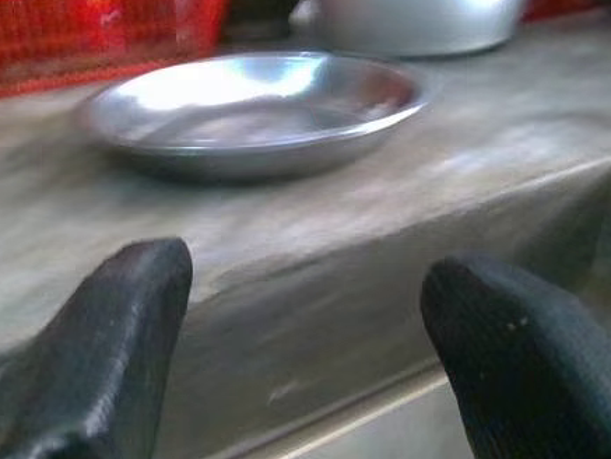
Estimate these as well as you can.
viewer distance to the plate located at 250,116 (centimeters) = 34.2
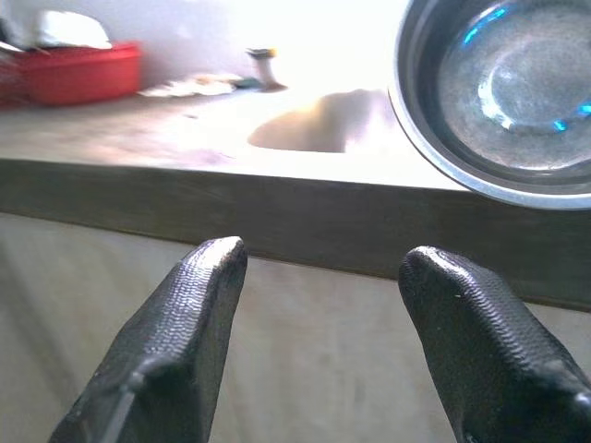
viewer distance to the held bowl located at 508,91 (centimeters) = 17.8
